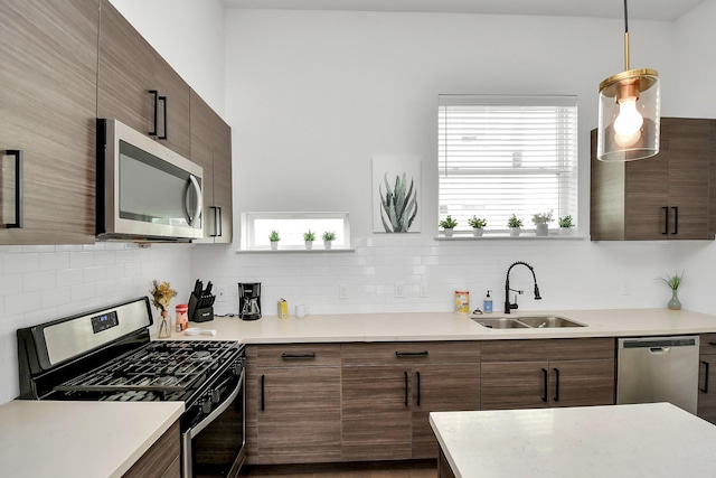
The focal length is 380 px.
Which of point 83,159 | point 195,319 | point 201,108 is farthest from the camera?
point 195,319

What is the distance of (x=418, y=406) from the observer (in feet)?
7.93

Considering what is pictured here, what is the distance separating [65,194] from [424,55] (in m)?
2.72

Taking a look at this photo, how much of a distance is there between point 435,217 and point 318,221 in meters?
0.95

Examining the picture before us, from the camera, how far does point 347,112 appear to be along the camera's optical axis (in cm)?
303

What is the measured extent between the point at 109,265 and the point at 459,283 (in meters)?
2.38

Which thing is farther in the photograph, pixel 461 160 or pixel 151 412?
pixel 461 160

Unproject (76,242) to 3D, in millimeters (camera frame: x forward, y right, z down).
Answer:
(1196, -885, 11)

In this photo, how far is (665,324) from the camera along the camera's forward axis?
8.55 feet

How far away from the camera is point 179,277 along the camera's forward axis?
278cm

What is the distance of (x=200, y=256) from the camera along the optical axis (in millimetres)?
2967

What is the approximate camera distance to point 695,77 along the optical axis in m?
3.03

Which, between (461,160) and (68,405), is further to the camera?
(461,160)

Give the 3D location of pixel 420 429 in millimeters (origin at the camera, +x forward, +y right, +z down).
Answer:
(2418, 395, 1209)

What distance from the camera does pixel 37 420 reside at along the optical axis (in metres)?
1.28

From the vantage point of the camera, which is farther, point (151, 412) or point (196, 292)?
point (196, 292)

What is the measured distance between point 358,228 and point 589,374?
187cm

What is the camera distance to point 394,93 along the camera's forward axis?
9.98 feet

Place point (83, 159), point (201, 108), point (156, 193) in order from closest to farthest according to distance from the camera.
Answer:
1. point (83, 159)
2. point (156, 193)
3. point (201, 108)

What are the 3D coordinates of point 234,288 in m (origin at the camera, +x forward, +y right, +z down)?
(2.99, -0.97, 0.39)

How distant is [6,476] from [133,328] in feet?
3.83

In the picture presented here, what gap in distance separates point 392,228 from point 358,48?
4.77 feet

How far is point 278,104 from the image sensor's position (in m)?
3.01
